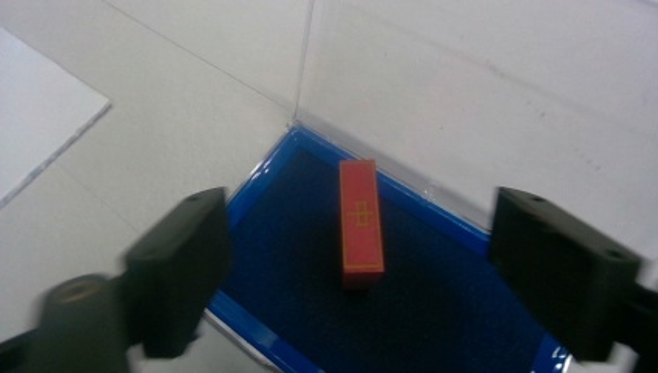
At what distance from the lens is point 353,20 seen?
199 millimetres

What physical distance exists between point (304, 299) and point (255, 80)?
0.397 feet

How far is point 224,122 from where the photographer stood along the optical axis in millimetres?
175

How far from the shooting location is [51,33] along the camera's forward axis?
0.206 meters

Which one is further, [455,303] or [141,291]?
[455,303]

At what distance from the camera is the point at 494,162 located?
0.520 ft

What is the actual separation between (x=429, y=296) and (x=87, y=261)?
5.75 inches

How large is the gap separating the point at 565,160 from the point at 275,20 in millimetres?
174

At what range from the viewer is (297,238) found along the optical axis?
0.435ft

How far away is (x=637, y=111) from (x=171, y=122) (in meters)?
0.235

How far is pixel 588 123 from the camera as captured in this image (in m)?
0.165

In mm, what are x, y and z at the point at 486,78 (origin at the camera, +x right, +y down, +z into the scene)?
(84, -58, 178)

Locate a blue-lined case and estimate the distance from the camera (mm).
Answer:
(433,310), 121 mm

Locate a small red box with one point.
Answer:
(360, 223)

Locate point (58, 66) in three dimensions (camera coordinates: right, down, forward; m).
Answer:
(-0.157, -0.070, 0.194)

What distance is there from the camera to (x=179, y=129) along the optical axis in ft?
0.570

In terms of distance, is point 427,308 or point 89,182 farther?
point 89,182

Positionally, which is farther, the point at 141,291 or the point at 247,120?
the point at 247,120

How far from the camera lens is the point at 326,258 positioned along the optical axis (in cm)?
12.9
